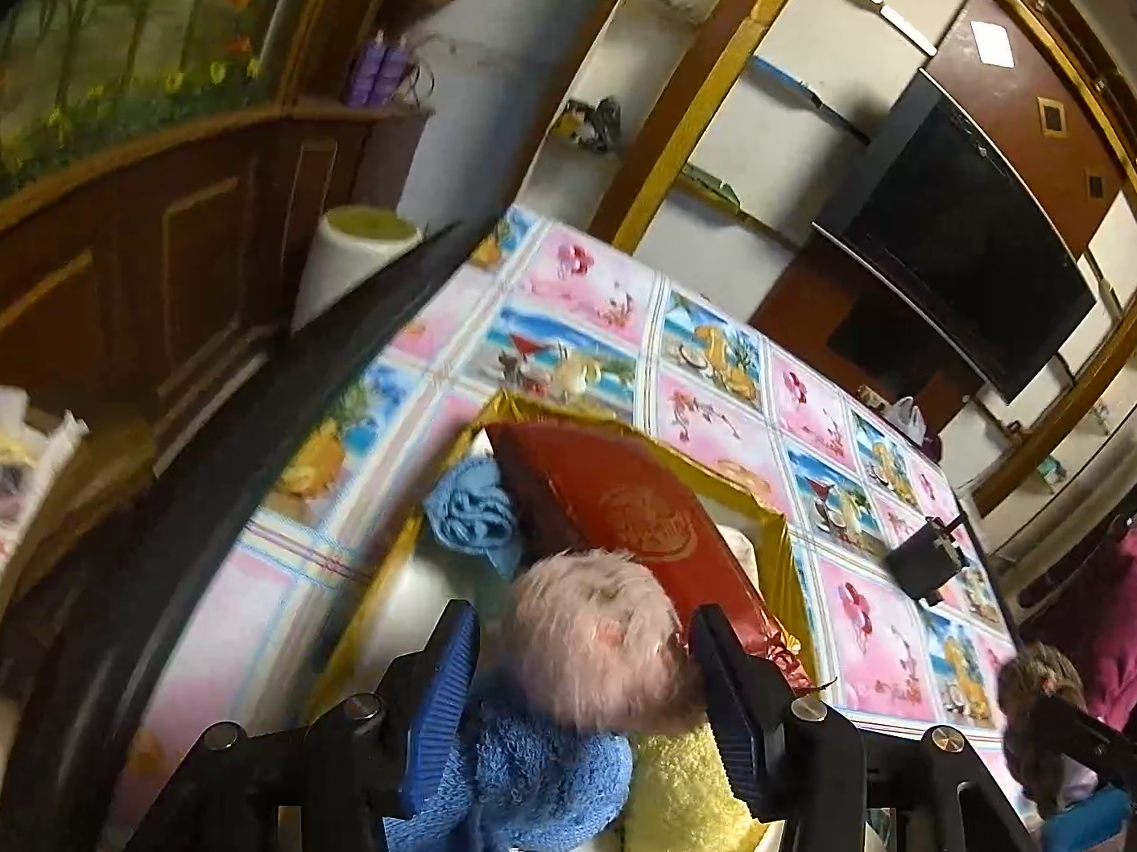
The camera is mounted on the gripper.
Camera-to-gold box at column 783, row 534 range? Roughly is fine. Approximately 27 cm.
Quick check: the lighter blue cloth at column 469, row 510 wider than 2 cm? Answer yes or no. Yes.
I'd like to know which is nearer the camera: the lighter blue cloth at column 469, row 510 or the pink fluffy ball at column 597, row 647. The pink fluffy ball.
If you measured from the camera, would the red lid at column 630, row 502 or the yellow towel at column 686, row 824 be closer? The yellow towel.
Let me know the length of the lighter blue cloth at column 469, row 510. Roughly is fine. Approximately 5 cm.
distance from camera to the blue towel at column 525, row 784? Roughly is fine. Approximately 10 cm.
